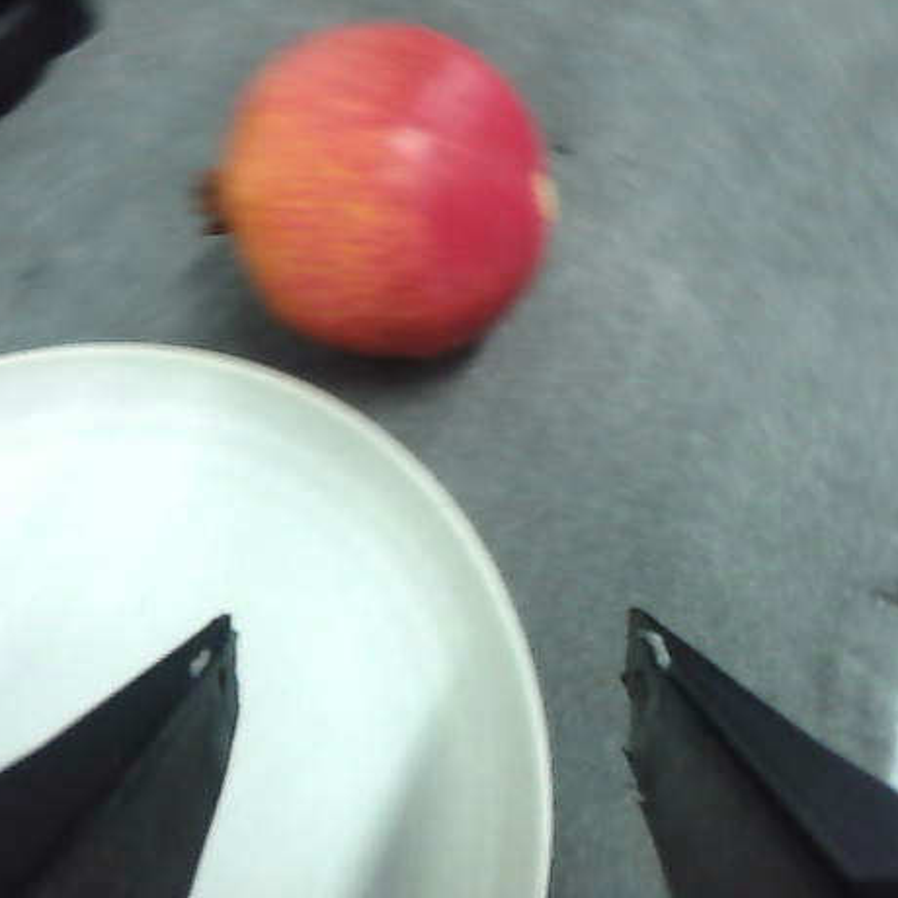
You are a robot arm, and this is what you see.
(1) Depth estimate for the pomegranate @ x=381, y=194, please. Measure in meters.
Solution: 0.186 m
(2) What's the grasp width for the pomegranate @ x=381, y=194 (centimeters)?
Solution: 7.7 cm
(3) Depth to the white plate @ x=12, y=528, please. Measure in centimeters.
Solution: 22.2 cm
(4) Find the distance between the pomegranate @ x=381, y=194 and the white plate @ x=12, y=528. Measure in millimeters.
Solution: 125 mm
